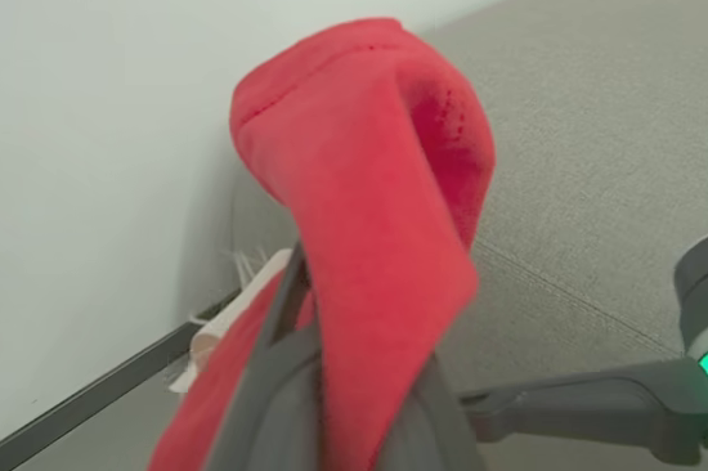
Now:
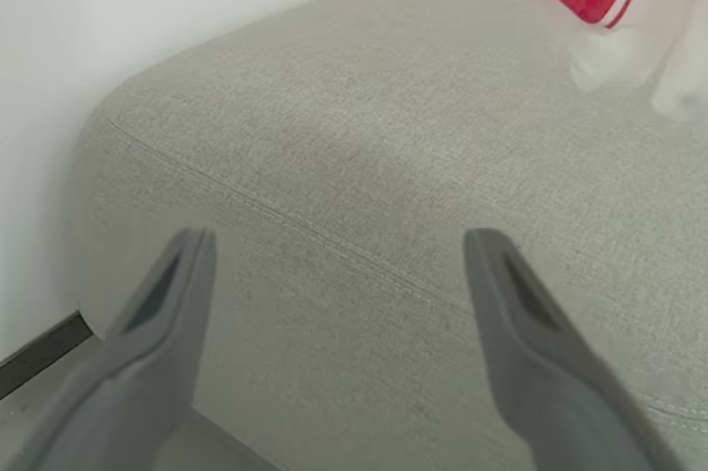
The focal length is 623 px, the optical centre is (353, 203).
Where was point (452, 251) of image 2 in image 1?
[580, 254]
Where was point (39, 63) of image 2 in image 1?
[225, 84]
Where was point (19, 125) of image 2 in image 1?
[207, 134]
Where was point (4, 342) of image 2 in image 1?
[179, 315]
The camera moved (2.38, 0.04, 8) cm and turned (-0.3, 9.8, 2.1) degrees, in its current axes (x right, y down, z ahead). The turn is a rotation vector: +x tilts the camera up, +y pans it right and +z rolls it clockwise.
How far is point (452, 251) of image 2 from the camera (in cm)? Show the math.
In image 1: (580, 254)
Lens distortion: small
Without the rotation = (580, 254) rotated by (0.3, -9.8, -2.1) degrees = (467, 242)
Disparity in x = 467 − 452 = 15 px
Pixels from centre = 467 − 353 = 114 px
Depth = (focal length × move right − pixels from centre × move ahead) ÷ disparity = (623 × 2.38 − 114 × 8) ÷ 15 = (1482.74 − 912) ÷ 15 = 570.74 ÷ 15 = 38.0 cm
